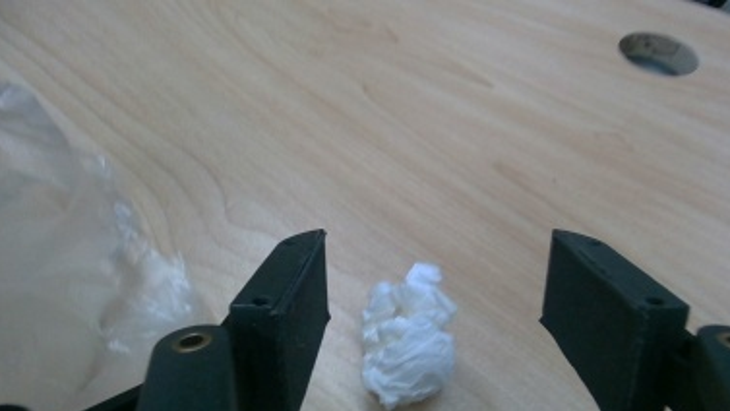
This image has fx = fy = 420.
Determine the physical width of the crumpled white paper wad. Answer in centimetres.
3.0 cm.
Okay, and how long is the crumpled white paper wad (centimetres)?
4.3 cm.
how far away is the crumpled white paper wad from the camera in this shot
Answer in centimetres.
12.9 cm.
